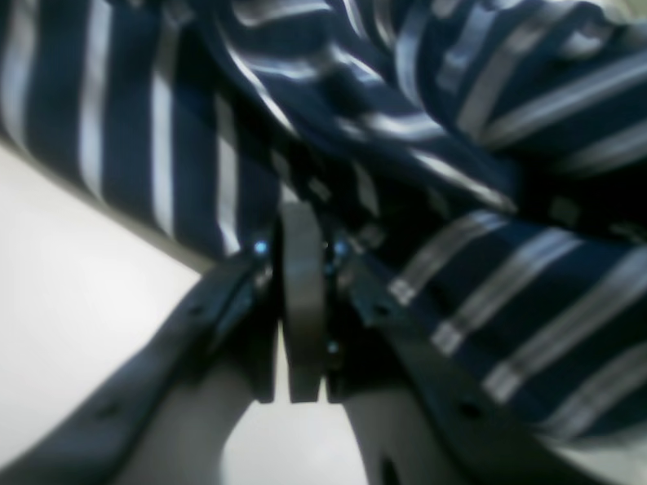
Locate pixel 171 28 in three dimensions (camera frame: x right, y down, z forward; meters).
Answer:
(-0.066, -0.093, 0.193)

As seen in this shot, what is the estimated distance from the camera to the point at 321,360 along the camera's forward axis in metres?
0.093

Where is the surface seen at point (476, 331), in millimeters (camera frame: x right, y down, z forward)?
(63, 37, 187)

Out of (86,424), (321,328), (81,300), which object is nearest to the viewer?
(86,424)

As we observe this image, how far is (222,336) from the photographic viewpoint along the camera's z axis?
3.09 inches

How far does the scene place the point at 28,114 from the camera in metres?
0.159

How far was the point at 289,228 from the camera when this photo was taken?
0.351 ft

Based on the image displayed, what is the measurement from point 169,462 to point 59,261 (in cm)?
11.6

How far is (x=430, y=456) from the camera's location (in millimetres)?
61

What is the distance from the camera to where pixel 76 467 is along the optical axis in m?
0.049

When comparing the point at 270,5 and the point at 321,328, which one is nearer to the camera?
the point at 321,328

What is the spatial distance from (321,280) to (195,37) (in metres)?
0.149

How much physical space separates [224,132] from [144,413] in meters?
0.150

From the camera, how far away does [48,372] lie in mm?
140

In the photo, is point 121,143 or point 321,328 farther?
point 121,143

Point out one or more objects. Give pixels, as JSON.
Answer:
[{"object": "striped t-shirt", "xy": [498, 130]}]

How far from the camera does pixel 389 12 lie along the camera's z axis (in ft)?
0.776

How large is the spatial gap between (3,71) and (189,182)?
0.256 feet
